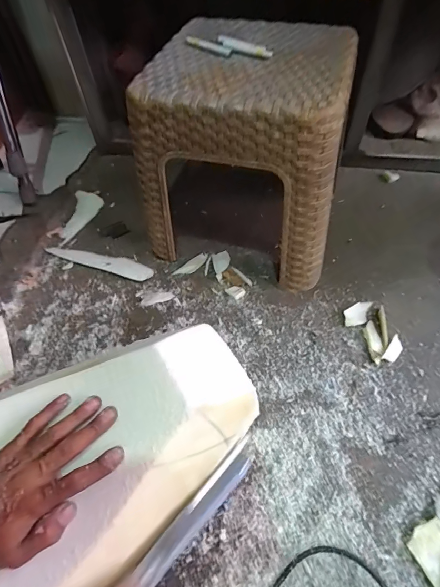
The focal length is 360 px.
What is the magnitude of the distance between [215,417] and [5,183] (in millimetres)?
719

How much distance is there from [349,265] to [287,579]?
0.471 metres

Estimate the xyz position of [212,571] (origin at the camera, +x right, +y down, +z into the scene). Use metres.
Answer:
(-0.008, 0.311, 0.398)

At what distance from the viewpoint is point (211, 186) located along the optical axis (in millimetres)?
732

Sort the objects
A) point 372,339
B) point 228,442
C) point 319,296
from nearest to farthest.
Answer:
point 228,442
point 372,339
point 319,296

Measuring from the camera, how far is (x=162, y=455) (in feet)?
1.133

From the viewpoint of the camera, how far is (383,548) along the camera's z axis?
406 mm

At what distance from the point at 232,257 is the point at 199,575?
459mm

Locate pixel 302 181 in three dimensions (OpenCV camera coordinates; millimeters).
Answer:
(108, -146, 466)

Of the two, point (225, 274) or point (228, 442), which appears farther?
point (225, 274)

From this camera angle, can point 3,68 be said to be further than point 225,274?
Yes

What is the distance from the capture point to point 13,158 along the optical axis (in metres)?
0.684

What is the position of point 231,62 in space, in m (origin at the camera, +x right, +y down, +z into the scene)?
(0.017, -0.330, 0.510)

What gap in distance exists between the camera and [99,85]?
873 millimetres

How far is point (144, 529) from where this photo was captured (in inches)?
13.78

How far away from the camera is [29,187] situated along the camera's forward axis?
2.422 feet

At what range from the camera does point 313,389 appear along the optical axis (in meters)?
0.516

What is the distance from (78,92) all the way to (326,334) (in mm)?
855

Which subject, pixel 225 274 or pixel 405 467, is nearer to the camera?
pixel 405 467

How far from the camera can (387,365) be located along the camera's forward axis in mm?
532

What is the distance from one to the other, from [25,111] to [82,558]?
1.068 m

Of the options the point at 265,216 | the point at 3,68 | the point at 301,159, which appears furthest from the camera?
the point at 3,68

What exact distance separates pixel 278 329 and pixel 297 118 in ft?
1.008
